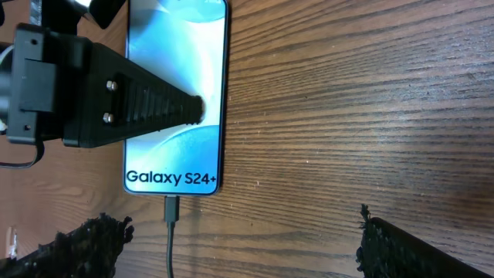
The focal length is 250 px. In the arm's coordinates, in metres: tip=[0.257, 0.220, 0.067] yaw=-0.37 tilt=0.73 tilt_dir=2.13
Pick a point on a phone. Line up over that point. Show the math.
Phone: at (177, 34)
Going straight down, the gripper lands at: (319, 190)
Gap right in the image ≈ -0.105 m
Gap up in the image ≈ 0.115 m
Image right, in the arm's axes = (cos(yaw), sin(yaw)) = (cos(-0.37), sin(-0.37)) = (0.932, -0.362)
Image up, in the arm's axes = (-sin(yaw), cos(yaw)) = (0.362, 0.932)
Move = gap right * image right + gap up * image up = -0.105 * (0.932, -0.362) + 0.115 * (0.362, 0.932) = (-0.056, 0.145) m
Goal = tip + move = (0.257, 0.220) + (-0.056, 0.145) = (0.201, 0.365) m
Distance to move = sqrt((-0.056)^2 + 0.145^2) = 0.155 m
Lined up to begin with (within 0.02 m)? 0.155 >= 0.02, so no
